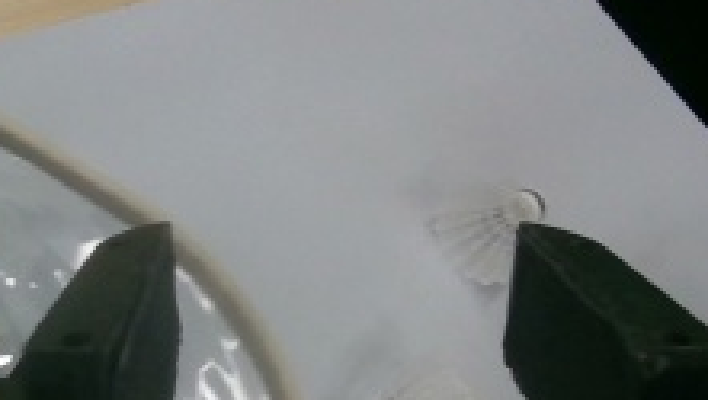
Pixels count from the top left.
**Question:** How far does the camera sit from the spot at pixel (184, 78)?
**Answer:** Estimated at 0.421 m.

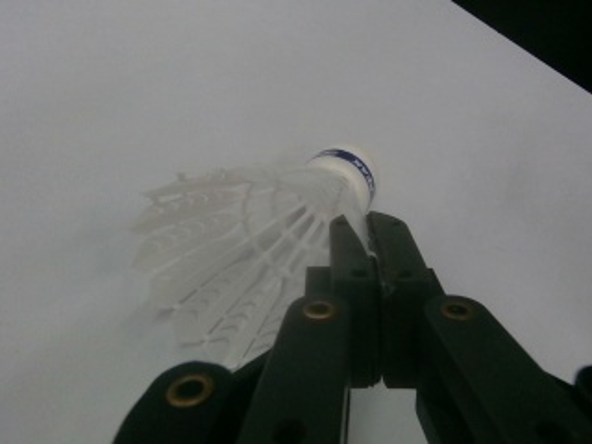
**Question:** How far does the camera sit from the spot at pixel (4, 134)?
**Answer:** Estimated at 0.137 m.

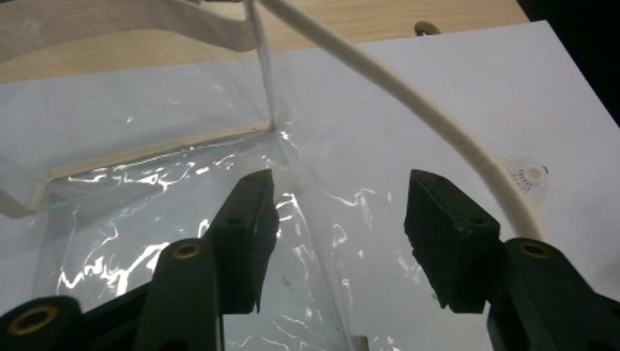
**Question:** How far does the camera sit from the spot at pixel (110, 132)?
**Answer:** Estimated at 0.294 m.

